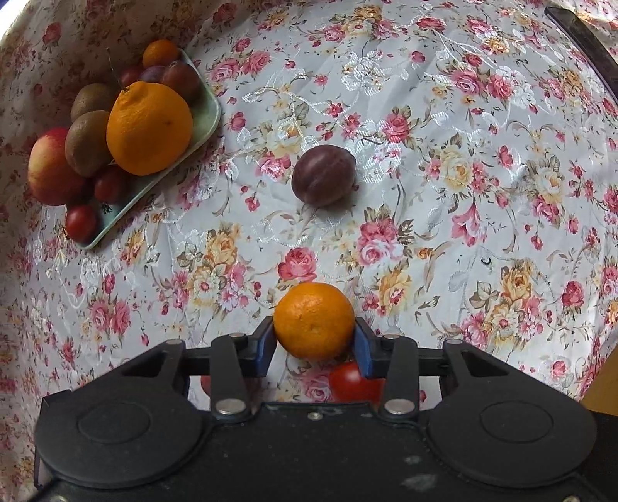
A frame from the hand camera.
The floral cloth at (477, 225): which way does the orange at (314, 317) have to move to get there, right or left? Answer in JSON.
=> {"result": "right"}
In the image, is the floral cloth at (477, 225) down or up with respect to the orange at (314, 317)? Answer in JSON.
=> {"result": "up"}
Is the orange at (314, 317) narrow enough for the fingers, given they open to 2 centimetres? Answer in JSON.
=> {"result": false}
